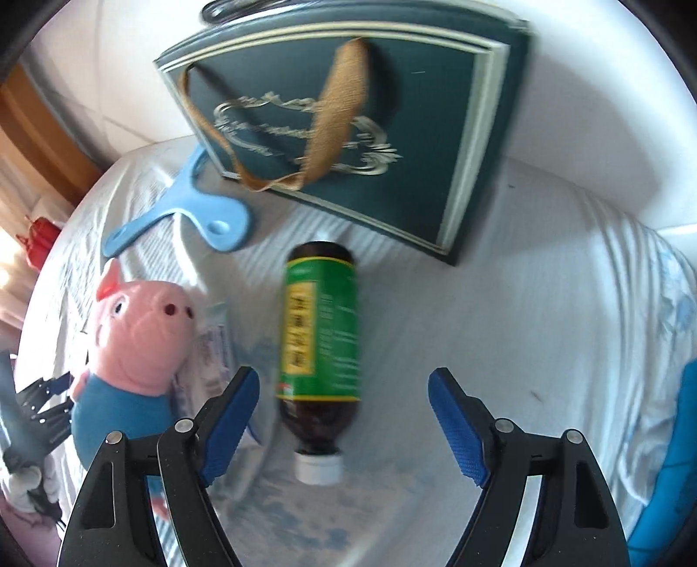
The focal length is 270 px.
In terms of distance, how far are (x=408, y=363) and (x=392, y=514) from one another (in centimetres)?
10.2

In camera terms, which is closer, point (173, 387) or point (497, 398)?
point (497, 398)

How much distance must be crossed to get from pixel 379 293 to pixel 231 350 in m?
0.114

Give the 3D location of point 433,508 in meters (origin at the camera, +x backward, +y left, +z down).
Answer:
(-0.125, -0.057, 0.135)

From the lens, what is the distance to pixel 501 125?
76mm

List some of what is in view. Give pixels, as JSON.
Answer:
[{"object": "dark green gift bag", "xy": [348, 131]}]

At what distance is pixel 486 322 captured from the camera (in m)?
0.165

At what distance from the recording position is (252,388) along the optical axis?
0.353 feet

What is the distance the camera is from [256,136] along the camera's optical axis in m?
0.159

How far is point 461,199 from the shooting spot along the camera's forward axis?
0.124m

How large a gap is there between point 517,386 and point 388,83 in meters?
0.188

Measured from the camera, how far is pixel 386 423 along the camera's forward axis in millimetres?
152

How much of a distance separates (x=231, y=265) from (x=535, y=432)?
264 mm

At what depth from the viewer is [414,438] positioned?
0.146 metres

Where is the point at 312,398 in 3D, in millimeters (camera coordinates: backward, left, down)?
(-123, 15, 49)

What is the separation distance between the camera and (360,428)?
153 mm

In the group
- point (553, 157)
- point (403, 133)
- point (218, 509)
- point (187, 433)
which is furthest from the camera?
point (553, 157)

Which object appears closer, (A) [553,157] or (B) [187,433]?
(B) [187,433]
